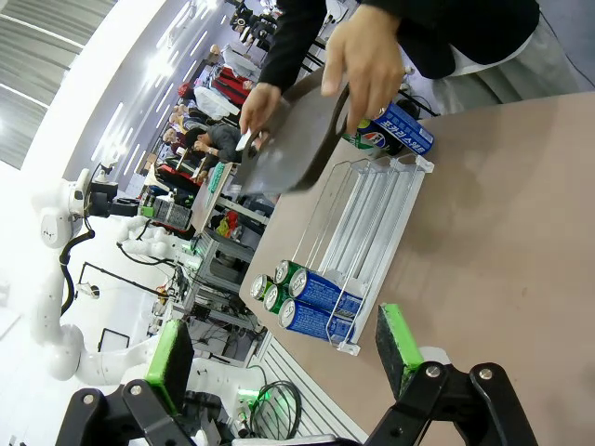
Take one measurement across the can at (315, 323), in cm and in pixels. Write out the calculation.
Real size ≈ 4.8 cm
Edge pixels: (311, 335), (320, 309)
Apparent size = √((320 − 311)² + (335 − 309)²) = 28 px
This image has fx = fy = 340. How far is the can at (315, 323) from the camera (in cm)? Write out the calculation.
Distance = focal length × real size / apparent size = 340 × 4.8 / 28 = 58.3 cm
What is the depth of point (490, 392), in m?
0.081
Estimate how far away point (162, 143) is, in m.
4.477
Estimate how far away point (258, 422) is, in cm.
95.8
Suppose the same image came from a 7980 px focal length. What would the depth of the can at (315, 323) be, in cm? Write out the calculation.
Distance = focal length × real size / apparent size = 7980 × 4.8 / 28 = 1368.0 cm
